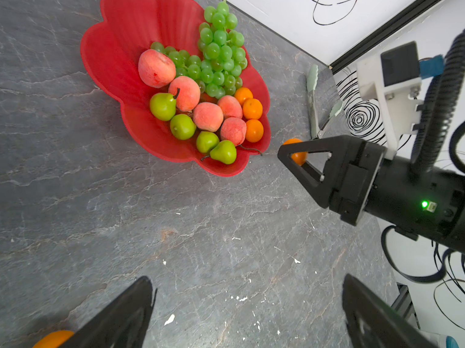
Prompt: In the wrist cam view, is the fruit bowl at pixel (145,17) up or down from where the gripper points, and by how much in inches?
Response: Roughly 5.2 inches up.

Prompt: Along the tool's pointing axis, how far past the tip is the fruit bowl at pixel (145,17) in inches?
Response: Roughly 10.1 inches ahead of the tips.

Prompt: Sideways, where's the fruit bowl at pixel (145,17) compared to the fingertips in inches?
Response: Should be 5.2 inches left.

